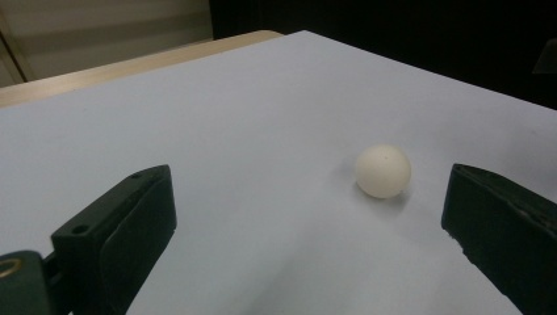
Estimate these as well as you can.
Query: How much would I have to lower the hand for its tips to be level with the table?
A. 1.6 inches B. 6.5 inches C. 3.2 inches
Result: C
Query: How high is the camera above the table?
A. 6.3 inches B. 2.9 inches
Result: A
